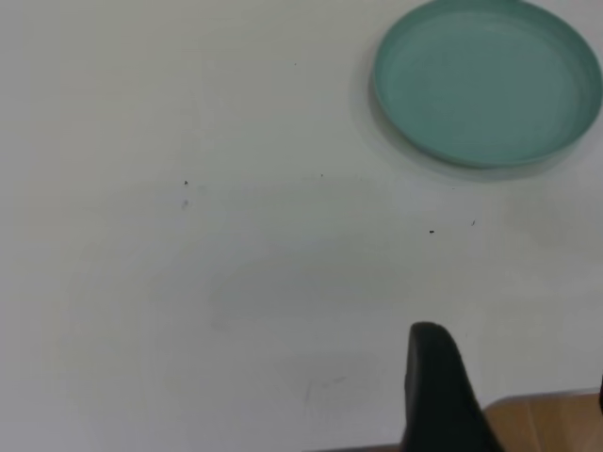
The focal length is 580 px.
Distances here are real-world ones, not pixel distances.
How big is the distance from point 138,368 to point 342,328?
5.97 inches

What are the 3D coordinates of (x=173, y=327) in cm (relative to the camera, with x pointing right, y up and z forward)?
(-10.1, -7.1, 43.4)

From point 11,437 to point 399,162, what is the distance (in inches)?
14.14

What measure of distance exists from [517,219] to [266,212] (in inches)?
7.97

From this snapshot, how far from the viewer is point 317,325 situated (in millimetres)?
431

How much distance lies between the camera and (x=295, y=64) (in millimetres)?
543

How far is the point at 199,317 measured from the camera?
1.432 ft

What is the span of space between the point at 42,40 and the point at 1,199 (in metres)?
0.178

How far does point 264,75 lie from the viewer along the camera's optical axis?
539mm

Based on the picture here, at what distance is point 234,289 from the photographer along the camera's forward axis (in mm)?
446

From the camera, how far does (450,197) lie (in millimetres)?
475

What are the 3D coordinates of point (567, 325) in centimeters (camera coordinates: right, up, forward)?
(19.0, -6.8, 42.6)

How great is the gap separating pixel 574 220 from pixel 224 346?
290 millimetres

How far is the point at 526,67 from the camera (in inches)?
20.96

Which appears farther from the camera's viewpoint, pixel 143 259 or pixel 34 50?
pixel 34 50

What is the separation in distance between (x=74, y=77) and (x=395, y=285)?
355mm

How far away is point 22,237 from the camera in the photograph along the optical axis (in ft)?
1.549

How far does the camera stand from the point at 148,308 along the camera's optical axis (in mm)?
441

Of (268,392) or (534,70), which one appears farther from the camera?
(534,70)

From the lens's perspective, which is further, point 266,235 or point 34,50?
point 34,50

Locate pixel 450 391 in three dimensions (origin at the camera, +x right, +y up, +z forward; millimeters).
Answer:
(24, -27, 97)
